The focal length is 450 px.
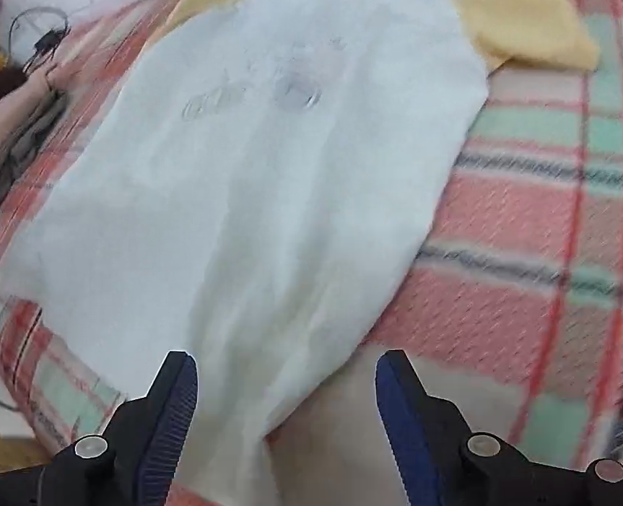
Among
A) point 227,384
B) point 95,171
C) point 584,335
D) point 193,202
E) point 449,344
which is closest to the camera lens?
point 584,335

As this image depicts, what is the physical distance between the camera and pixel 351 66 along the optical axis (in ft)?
0.79

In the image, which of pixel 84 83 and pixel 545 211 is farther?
pixel 84 83

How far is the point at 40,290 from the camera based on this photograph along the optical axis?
29.8 cm

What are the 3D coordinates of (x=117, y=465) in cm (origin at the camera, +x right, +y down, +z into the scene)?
(-3.6, 4.0, 7.1)

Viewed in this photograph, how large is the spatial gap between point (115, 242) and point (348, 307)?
0.18 meters

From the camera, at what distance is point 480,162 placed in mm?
187

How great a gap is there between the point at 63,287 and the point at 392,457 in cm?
25.5

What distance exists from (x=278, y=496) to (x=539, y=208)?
15.1cm

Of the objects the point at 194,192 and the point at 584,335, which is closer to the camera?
the point at 584,335

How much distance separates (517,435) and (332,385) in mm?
72

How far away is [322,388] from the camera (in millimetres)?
166

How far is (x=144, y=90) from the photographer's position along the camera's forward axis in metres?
0.34

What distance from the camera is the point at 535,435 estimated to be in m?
0.12

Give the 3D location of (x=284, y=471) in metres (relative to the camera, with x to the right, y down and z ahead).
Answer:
(-0.009, 0.082, 0.153)

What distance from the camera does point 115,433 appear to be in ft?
0.26

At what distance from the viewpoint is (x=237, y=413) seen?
172 mm

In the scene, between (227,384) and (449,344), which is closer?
(449,344)

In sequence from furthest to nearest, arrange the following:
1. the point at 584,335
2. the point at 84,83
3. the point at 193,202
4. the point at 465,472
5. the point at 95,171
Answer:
the point at 84,83
the point at 95,171
the point at 193,202
the point at 584,335
the point at 465,472

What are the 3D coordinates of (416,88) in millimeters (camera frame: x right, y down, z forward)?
(55, -85, 216)

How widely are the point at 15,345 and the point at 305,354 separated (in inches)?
10.17

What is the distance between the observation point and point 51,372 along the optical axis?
0.25m
